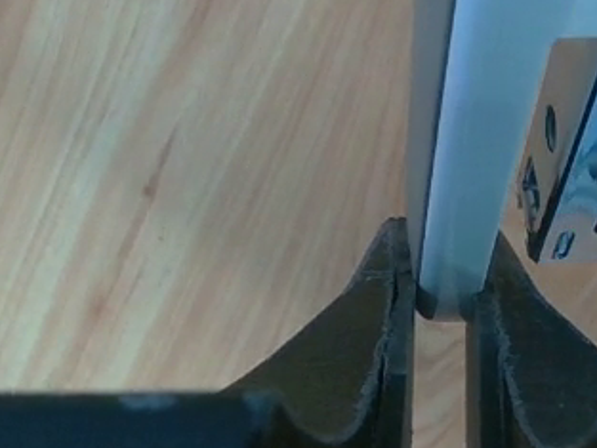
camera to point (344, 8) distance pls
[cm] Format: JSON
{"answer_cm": 19.3}
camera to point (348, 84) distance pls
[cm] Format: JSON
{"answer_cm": 19.8}
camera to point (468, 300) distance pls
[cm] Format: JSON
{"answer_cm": 11.0}
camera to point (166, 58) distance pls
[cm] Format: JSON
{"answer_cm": 21.4}
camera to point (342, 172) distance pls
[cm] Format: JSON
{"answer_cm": 20.4}
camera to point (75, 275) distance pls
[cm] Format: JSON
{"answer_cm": 24.1}
